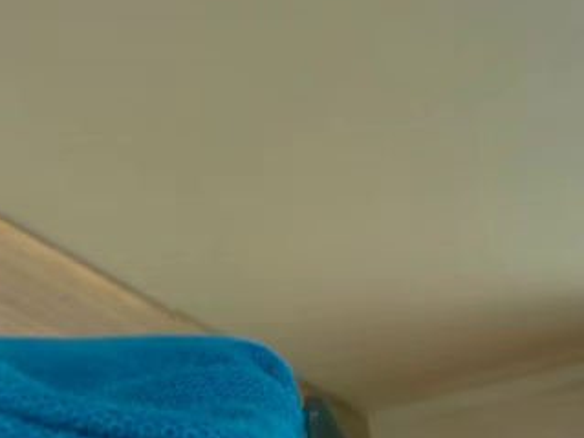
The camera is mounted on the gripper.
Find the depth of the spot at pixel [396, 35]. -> 490 mm
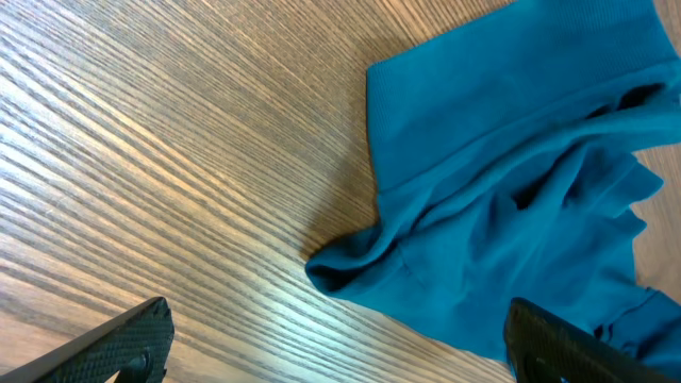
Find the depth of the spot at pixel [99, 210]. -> 167 mm
